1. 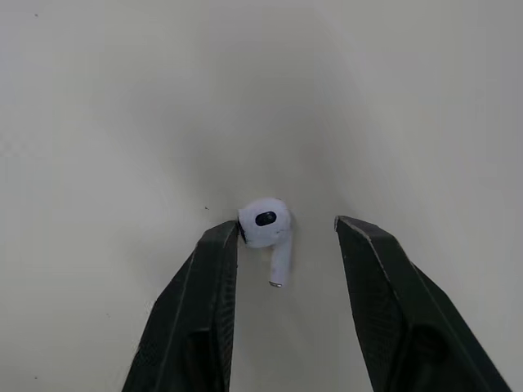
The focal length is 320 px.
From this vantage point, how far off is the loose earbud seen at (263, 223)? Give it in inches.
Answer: 4.0 inches or so.
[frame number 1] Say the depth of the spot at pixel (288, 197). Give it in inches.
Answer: About 4.0 inches from the camera.
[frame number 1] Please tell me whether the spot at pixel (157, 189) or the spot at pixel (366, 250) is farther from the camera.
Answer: The spot at pixel (157, 189) lies farther out.
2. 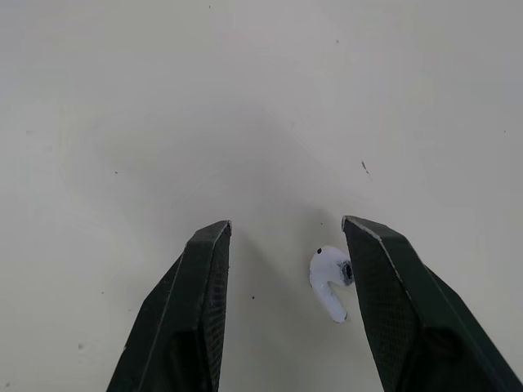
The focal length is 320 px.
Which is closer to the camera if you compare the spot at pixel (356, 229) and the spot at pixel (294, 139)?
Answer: Looks like the spot at pixel (356, 229).
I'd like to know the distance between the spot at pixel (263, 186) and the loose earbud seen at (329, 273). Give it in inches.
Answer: That's roughly 1.6 inches.
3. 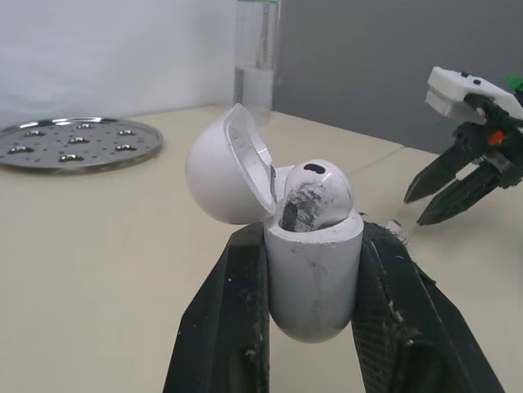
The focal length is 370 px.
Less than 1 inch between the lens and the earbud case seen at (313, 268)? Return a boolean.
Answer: False
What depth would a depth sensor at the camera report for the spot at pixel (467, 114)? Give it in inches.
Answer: Its depth is about 10.6 inches.
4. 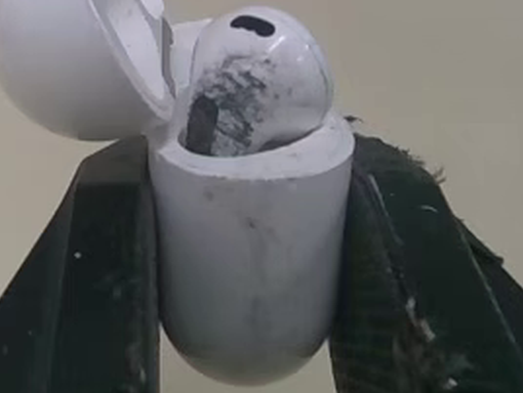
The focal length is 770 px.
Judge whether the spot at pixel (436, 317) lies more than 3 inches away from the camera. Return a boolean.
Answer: False
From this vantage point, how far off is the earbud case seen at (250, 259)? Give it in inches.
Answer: About 2.9 inches.
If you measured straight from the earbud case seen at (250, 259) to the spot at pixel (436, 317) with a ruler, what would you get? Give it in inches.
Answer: Somewhere around 0.7 inches.
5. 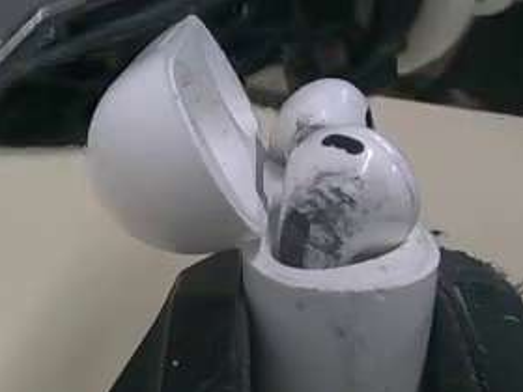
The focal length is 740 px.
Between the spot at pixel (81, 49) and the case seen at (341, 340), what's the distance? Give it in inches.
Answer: I'd say 2.6 inches.
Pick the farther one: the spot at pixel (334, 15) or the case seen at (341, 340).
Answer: My answer is the spot at pixel (334, 15).
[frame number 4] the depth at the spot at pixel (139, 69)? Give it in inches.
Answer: 2.9 inches or so.
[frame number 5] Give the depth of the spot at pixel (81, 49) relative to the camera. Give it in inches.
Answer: 4.4 inches.
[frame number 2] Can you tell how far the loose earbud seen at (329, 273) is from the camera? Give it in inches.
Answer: About 4.4 inches from the camera.
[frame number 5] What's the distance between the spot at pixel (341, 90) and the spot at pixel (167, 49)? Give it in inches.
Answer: Straight line: 0.8 inches.
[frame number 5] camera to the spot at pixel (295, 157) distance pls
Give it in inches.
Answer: Depth: 3.0 inches.
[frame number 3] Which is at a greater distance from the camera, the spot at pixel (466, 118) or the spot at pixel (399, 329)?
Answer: The spot at pixel (466, 118), by depth.
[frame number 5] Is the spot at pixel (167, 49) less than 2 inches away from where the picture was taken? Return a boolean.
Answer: False
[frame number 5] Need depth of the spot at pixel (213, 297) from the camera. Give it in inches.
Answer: About 3.0 inches from the camera.
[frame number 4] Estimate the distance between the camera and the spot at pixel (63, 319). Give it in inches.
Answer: The camera is 2.5 inches from the spot at pixel (63, 319).
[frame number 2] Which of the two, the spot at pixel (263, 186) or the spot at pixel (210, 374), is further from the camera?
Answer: The spot at pixel (263, 186) is further away.
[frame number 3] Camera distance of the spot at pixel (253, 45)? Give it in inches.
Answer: Estimated at 25.6 inches.
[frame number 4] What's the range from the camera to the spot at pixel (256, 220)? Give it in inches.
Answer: I'd estimate 2.8 inches.
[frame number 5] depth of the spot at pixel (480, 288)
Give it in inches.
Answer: Roughly 2.9 inches.
